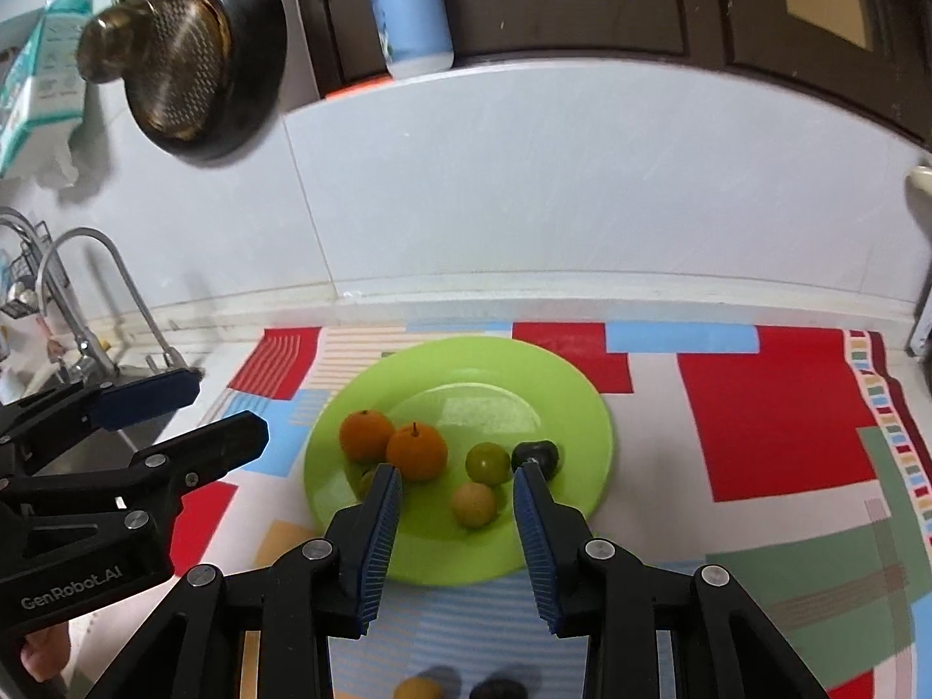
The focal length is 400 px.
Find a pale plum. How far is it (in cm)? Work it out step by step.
Location: (474, 504)
Endpoints: (454, 515), (496, 495)
Size in pixels = √((496 - 454)² + (515 - 495)²) = 47 px
Actual size ≈ 2.7 cm
Depth = focal length · actual size / size in pixels = 400 · 2.7 / 47 = 23.0 cm
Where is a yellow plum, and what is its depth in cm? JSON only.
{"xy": [416, 698], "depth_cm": 14.0}
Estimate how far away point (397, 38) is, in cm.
23.5
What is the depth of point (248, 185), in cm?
33.7
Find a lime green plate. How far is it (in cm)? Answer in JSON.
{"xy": [451, 369], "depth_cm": 33.7}
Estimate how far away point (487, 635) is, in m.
0.180
